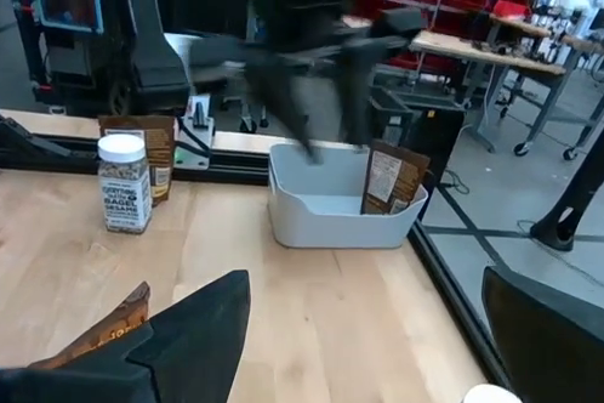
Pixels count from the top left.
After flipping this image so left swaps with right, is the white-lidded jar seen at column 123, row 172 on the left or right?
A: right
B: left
A
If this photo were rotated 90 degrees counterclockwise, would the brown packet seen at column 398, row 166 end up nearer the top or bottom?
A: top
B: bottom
A
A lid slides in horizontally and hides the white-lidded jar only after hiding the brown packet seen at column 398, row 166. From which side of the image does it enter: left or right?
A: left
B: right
B
